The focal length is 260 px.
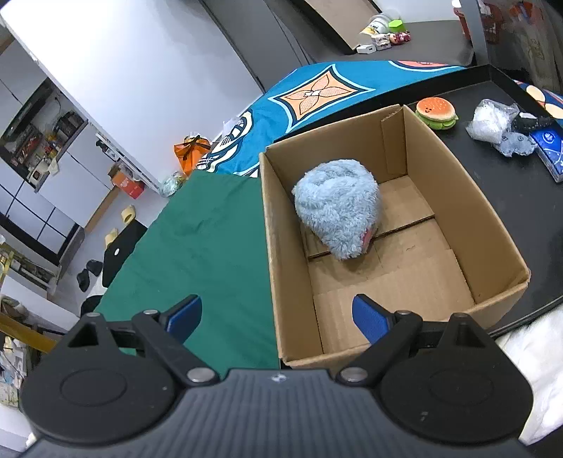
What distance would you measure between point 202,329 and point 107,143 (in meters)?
1.49

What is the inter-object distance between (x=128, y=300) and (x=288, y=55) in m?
1.38

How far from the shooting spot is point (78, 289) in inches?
66.94

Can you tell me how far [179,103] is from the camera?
4.185 feet

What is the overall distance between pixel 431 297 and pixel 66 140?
2.92 meters

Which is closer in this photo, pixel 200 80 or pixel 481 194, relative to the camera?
pixel 481 194

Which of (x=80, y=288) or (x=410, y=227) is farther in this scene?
(x=80, y=288)

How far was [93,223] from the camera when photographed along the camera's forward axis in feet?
7.01

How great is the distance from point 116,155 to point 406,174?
1662 millimetres

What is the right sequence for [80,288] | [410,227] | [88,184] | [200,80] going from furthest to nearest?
[88,184]
[80,288]
[200,80]
[410,227]

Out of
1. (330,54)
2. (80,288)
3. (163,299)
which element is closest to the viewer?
(163,299)

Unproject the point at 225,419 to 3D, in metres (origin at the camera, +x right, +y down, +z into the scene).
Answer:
(-0.011, 0.038, 0.043)

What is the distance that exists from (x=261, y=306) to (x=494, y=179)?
315 mm

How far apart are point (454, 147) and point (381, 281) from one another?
0.674ft

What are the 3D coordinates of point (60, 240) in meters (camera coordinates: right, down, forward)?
(-2.550, 0.055, 2.306)

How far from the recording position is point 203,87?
52.41 inches

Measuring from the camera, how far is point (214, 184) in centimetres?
49.2

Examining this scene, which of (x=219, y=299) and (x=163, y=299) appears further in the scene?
(x=163, y=299)

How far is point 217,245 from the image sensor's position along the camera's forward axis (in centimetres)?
39.5

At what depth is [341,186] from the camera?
0.734 ft

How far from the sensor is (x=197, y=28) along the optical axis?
3.702 feet

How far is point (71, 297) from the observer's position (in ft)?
5.66

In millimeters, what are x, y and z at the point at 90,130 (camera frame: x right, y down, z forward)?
(-1711, -965, 1803)
